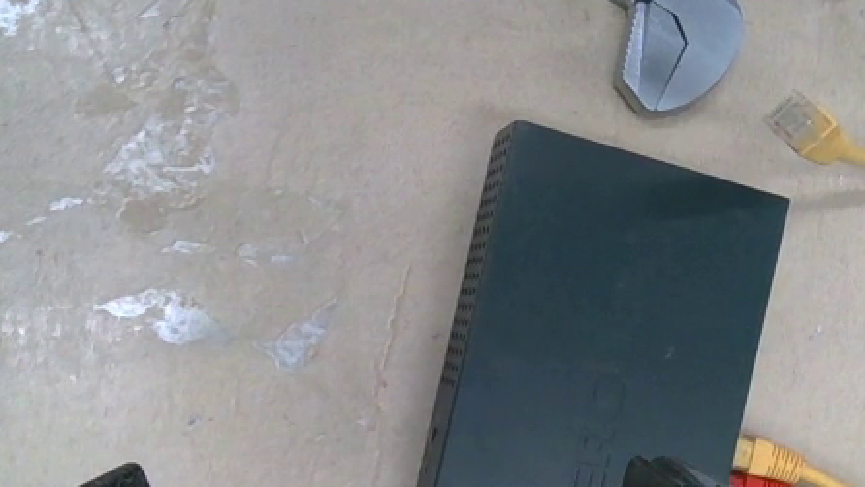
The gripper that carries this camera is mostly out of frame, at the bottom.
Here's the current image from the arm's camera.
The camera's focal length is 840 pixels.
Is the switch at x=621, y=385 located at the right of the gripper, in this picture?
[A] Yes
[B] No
[A]
